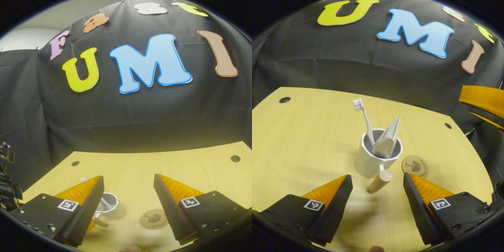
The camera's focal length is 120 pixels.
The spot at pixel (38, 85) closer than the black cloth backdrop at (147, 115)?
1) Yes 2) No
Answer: 2
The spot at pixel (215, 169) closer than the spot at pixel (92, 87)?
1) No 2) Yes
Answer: 2
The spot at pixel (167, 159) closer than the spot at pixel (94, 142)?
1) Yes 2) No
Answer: 1
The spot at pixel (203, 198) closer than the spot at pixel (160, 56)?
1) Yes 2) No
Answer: 1
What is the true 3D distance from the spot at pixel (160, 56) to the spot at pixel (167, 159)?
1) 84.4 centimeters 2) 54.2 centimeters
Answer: 2
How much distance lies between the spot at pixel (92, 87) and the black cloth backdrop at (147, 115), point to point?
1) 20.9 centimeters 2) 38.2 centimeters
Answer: 2
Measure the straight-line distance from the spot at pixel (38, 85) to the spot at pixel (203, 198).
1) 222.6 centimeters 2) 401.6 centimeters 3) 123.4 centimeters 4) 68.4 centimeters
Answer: 3
